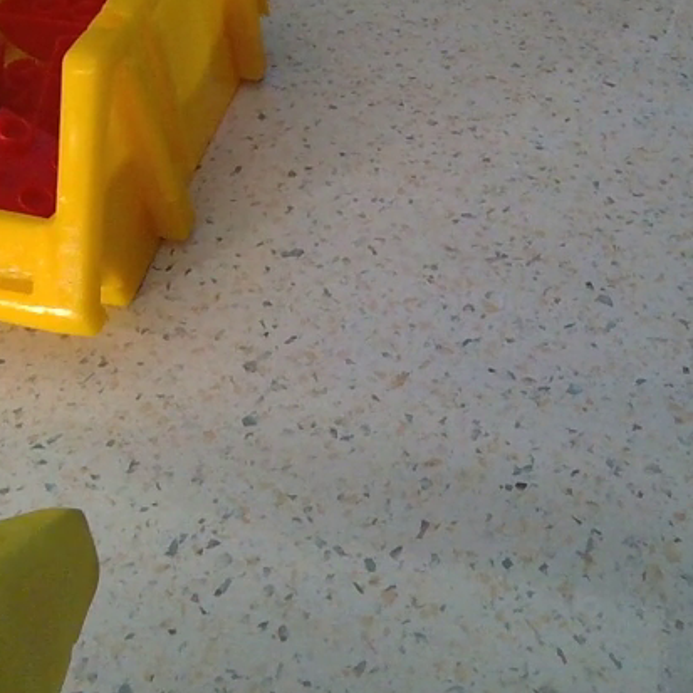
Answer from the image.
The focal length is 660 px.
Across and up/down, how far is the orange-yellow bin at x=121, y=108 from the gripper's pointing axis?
left by 7.5 cm, up by 4.2 cm
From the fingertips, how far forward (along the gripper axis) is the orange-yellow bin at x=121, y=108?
roughly 10.4 cm
